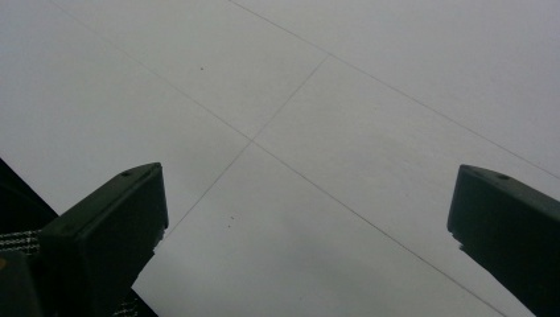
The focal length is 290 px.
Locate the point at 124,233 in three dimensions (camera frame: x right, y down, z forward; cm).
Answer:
(-3.7, 1.8, 6.8)

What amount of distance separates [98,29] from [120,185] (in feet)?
0.739

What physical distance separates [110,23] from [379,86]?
22.4 cm

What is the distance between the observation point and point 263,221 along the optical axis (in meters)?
0.171

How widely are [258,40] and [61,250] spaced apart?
0.682 ft

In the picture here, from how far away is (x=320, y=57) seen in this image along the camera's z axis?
0.220 m

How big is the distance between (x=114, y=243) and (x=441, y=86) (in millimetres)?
223

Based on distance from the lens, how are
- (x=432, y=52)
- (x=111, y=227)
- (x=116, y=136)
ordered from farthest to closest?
(x=432, y=52)
(x=116, y=136)
(x=111, y=227)

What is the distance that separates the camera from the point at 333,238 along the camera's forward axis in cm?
16.6

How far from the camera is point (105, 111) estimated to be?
0.203m

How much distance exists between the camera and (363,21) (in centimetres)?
23.4

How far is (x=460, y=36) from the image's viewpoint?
22.7 centimetres

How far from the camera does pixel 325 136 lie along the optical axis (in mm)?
193

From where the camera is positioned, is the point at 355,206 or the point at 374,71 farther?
the point at 374,71

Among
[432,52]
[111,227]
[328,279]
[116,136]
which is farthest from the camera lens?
[432,52]

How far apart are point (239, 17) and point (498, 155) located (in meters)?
0.216

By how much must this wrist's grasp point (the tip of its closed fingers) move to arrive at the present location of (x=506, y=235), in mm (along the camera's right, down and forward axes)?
(47, 13, -42)

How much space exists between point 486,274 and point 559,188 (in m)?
0.076

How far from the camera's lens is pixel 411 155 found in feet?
0.610

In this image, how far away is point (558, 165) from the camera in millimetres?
182

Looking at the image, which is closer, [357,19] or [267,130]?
[267,130]

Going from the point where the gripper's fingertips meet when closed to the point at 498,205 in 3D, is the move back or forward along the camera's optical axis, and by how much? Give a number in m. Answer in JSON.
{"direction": "back", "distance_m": 0.041}

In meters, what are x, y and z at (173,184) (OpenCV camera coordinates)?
(-0.067, 0.016, 0.181)

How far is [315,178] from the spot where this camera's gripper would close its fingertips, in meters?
0.070

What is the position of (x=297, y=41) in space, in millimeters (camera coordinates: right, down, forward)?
(14, -92, 227)

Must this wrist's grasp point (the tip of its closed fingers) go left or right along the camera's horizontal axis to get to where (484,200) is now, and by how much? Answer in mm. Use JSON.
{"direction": "right", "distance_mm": 46}

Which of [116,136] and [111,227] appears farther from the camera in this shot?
[116,136]
